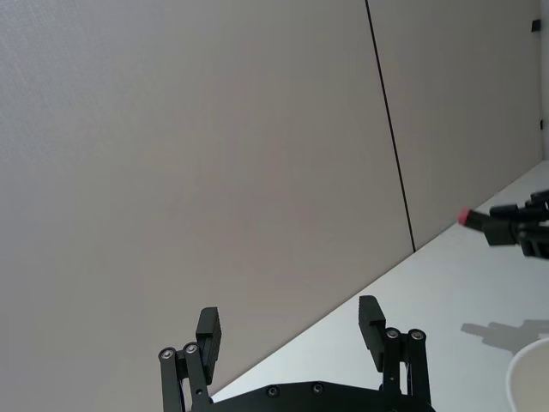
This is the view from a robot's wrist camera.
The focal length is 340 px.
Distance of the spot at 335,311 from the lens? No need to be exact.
438 millimetres
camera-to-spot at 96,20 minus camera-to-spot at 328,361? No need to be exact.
-96 millimetres
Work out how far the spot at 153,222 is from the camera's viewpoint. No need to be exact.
314 millimetres
